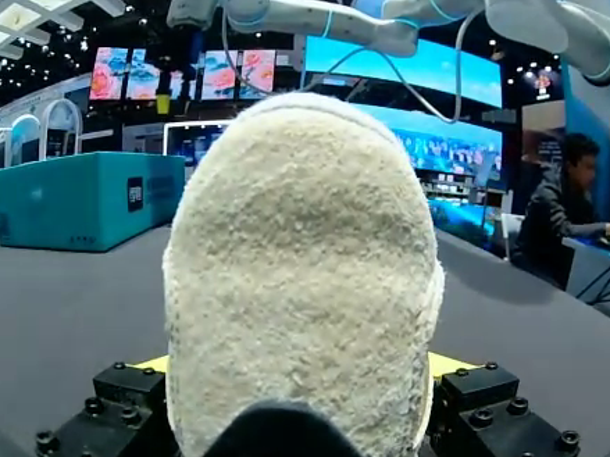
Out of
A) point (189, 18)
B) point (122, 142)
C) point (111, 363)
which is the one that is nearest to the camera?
point (111, 363)

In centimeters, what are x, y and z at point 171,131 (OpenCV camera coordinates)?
(-234.7, -172.8, 460.8)

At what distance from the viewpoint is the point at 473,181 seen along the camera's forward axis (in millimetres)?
2380

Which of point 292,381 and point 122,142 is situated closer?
point 292,381

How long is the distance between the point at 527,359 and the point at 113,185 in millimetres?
506

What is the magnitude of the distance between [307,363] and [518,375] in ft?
0.560

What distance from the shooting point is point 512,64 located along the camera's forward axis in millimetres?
2975

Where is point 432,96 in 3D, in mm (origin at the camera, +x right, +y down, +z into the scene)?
(1211, -1297, 2451)

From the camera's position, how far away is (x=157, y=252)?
36.2 centimetres

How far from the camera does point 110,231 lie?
1.171ft

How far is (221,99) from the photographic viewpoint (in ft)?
15.216

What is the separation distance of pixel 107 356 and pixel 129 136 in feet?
17.964

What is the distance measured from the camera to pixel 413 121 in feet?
7.694

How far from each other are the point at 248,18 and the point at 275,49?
4.741 meters

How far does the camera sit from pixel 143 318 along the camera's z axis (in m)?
0.195

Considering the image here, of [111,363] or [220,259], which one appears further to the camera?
[111,363]

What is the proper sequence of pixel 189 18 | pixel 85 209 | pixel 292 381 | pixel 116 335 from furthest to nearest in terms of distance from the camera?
pixel 189 18
pixel 85 209
pixel 116 335
pixel 292 381

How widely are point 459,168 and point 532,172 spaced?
2.059m

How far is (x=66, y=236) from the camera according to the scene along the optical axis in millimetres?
329

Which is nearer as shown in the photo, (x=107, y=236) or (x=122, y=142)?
(x=107, y=236)

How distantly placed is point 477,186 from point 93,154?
2756 mm

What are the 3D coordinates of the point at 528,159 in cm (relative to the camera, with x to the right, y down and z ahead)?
(326.8, -109.2, 333.4)

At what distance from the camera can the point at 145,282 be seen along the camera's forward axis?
0.261 m
